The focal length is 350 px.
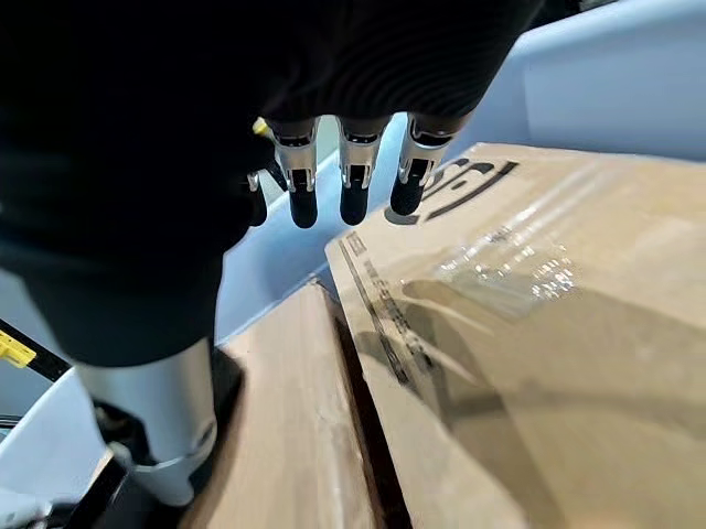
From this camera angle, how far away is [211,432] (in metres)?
0.082

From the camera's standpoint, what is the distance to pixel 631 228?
5.33 inches

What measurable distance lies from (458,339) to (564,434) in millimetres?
52

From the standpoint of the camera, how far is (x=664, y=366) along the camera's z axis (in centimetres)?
9.5

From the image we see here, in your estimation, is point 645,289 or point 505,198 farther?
point 505,198

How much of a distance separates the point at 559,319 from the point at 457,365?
0.040m

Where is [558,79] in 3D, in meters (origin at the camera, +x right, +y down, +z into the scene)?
(0.134, -0.122, 0.210)

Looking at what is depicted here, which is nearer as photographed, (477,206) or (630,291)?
(630,291)

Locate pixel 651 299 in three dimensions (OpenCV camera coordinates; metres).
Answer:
(0.100, 0.006, 0.111)

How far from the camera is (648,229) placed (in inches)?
5.14

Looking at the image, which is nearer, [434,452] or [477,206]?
[434,452]

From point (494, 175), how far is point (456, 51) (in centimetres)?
18.8

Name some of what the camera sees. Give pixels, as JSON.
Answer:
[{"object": "smaller box", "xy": [530, 310]}]

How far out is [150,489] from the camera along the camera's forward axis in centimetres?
8.1

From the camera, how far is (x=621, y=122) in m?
0.198

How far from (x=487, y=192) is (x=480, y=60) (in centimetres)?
16.7

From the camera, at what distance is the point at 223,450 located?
6.91 inches

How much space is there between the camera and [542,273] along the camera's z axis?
14.5 cm
